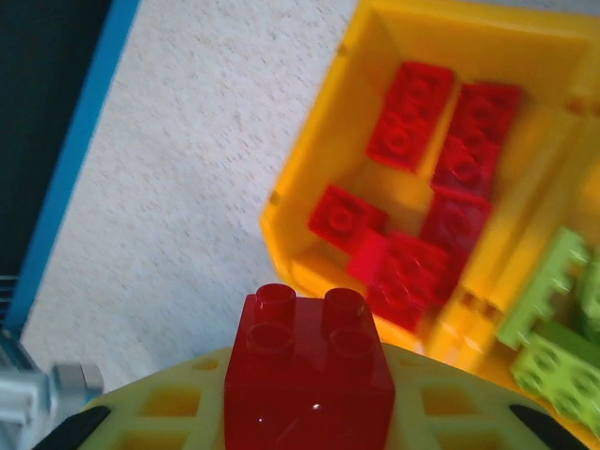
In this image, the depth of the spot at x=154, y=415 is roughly 2.7 in.
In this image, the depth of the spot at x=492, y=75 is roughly 8.0 in.
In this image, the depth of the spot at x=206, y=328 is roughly 12.9 in.
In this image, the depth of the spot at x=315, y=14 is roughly 12.1 in.
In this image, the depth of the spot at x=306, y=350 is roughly 3.0 in.
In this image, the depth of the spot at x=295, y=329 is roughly 3.2 in.
